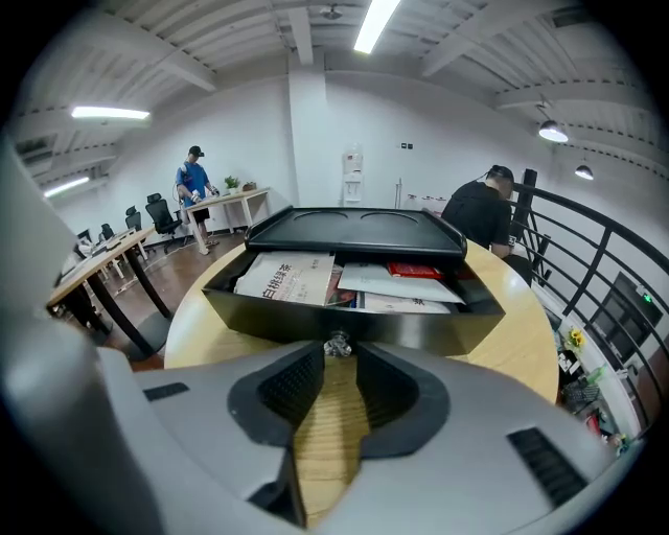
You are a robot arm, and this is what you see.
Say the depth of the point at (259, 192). Approximately 84.3 inches.
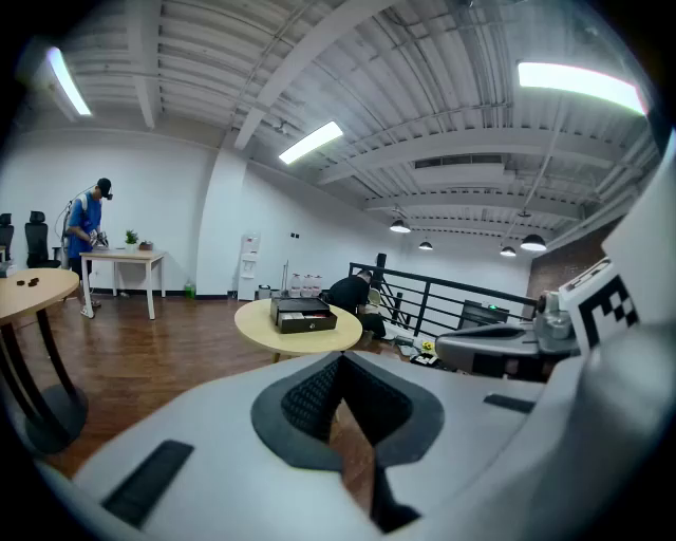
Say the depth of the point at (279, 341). Approximately 19.6 inches.
